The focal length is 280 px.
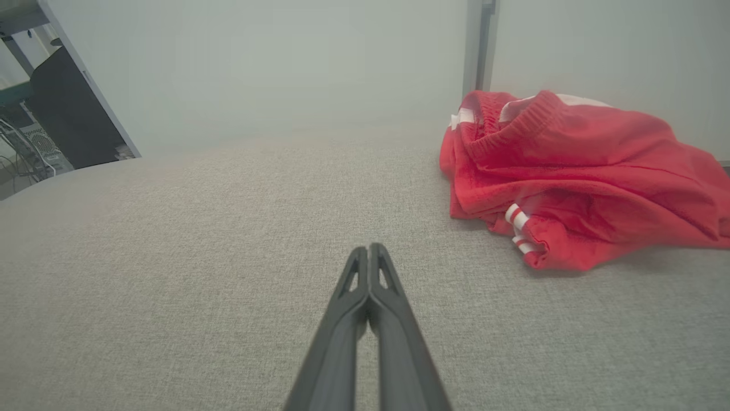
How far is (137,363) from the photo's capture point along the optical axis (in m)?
0.180

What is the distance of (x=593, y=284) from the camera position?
6.63 inches

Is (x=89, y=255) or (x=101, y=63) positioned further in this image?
(x=101, y=63)

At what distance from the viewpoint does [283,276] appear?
0.691ft

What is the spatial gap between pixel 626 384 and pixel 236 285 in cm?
24.1

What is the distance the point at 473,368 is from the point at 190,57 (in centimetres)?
81.3

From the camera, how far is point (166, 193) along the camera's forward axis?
35.3cm

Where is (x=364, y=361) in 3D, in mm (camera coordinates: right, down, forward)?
(1, 87, 155)

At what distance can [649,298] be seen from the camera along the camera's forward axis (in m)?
0.156

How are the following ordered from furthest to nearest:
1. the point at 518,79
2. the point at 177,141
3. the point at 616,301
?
the point at 177,141 → the point at 518,79 → the point at 616,301

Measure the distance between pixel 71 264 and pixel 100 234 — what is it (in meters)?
0.042

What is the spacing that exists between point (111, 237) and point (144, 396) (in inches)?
8.13

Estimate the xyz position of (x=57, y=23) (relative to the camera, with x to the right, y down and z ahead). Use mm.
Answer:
(-711, -421, 605)

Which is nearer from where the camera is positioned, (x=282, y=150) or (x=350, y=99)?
(x=282, y=150)

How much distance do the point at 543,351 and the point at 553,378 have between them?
13 millimetres

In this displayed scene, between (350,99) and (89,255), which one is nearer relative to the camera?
(89,255)

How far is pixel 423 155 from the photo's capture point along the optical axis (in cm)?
32.4

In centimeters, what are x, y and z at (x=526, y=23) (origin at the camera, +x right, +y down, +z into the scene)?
(35.0, -38.6, 58.6)

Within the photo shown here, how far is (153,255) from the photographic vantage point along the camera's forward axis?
25.7 centimetres

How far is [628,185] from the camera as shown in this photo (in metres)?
0.168

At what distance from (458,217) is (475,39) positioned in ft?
1.856

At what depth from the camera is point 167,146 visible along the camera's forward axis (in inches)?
31.47

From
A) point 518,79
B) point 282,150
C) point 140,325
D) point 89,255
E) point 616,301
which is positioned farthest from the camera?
point 518,79
